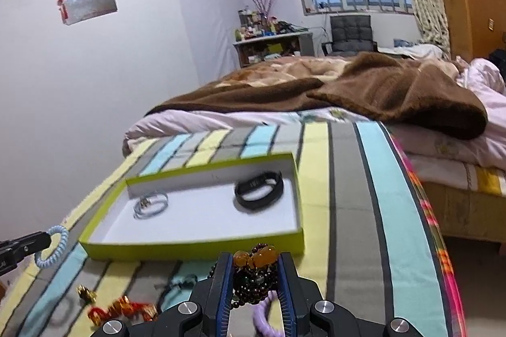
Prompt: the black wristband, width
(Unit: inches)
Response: around 2.4 inches

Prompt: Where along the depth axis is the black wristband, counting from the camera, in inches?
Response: around 12.7 inches

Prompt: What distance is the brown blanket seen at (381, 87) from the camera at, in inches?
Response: around 22.9 inches

